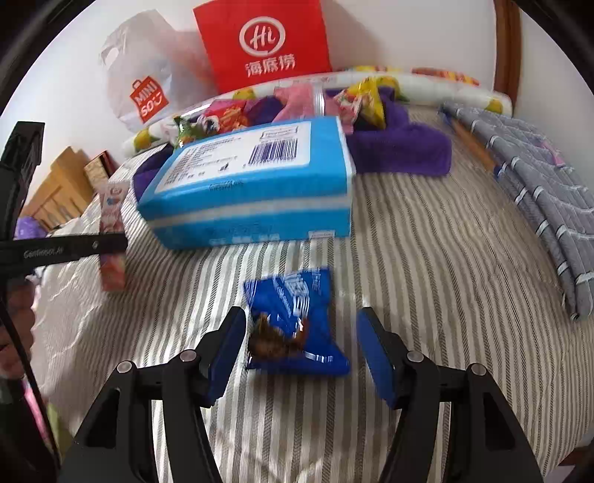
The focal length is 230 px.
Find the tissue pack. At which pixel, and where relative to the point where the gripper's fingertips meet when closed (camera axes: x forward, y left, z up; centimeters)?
(253, 182), offset (-0.5, 2.9, 7.6)

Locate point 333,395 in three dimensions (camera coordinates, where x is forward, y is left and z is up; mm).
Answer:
(100, -16, -73)

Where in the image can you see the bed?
(427, 279)

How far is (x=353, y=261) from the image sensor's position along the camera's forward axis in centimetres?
14.5

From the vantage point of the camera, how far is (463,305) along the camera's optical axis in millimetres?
113

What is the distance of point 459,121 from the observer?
22.3cm

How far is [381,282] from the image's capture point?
0.133 metres

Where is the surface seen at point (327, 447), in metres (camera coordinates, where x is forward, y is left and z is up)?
(0.083, -0.013, -0.098)

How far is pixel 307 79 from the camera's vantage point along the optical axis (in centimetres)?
30.3

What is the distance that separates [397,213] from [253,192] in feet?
0.356

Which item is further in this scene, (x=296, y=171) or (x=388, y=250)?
(x=388, y=250)

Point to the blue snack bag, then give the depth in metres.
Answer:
(297, 323), 0.108 metres

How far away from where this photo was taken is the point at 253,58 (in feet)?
1.002

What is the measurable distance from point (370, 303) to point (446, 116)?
326 millimetres

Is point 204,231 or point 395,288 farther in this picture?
point 204,231

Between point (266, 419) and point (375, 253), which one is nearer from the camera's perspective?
point (266, 419)

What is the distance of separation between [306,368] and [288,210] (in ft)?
0.297

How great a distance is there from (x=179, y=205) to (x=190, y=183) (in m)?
0.018

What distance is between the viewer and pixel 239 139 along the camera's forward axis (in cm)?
15.6

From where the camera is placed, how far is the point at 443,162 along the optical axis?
0.179m
